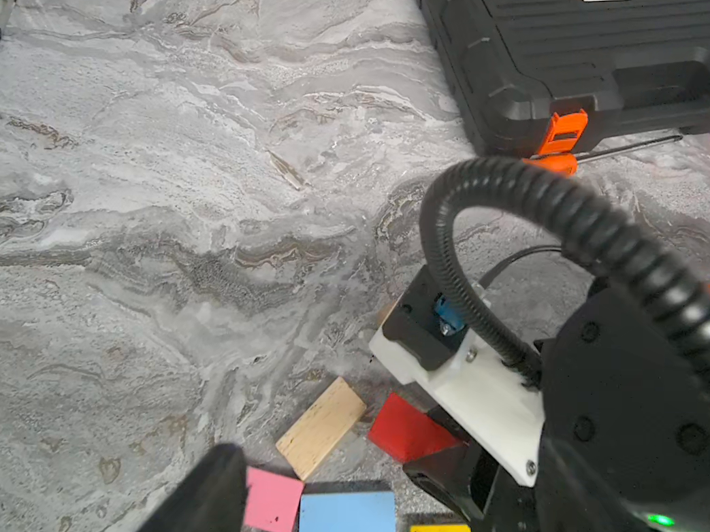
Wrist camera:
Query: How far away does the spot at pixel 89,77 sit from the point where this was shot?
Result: 46.8 cm
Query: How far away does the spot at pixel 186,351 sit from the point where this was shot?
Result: 36.3 cm
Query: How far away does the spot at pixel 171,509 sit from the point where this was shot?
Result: 8.2 cm
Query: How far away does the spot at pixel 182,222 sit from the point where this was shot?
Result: 40.6 cm
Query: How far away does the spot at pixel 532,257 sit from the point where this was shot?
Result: 39.6 cm
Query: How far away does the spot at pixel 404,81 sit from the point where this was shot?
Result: 47.9 cm
